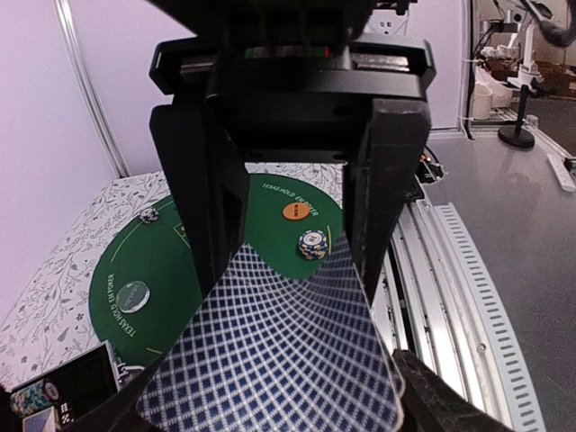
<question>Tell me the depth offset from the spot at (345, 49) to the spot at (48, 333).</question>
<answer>~30.9 centimetres</answer>
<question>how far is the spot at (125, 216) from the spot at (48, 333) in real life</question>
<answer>~32.9 centimetres</answer>
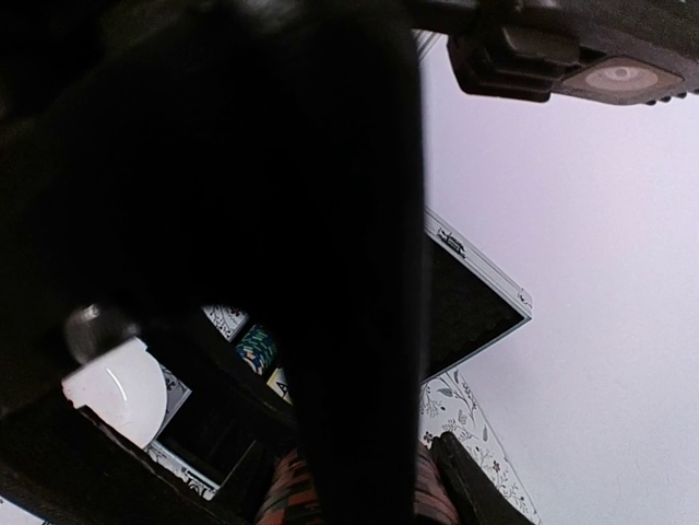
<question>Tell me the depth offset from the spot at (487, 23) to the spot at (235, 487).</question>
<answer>~2.1 centimetres</answer>
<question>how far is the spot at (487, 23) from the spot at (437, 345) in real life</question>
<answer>~36.3 centimetres</answer>
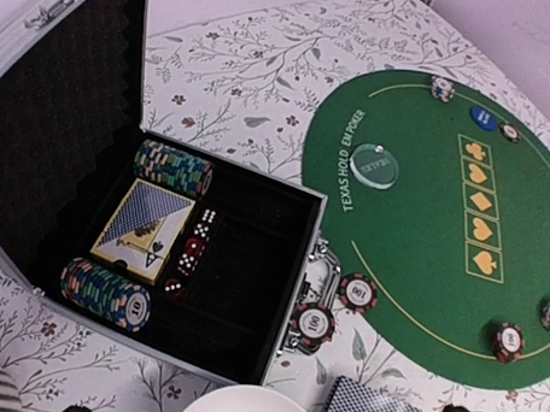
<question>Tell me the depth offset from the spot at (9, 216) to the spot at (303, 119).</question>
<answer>~26.5 centimetres</answer>
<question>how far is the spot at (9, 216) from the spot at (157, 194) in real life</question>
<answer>~15.7 centimetres</answer>
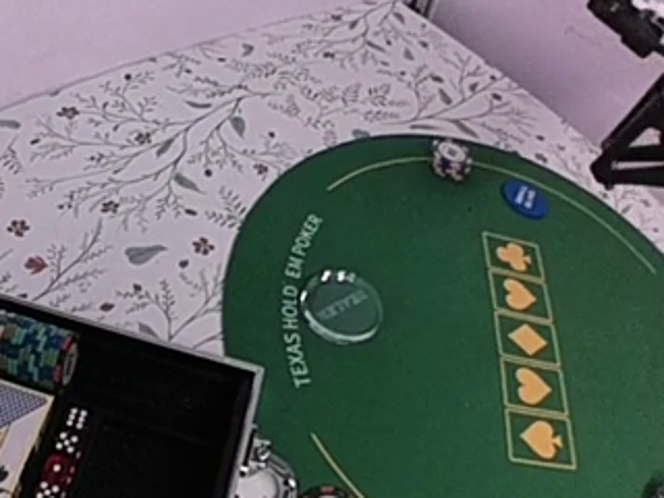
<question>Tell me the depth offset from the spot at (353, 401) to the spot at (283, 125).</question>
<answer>~18.3 centimetres</answer>
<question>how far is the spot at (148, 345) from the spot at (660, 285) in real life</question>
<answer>~49.9 centimetres</answer>
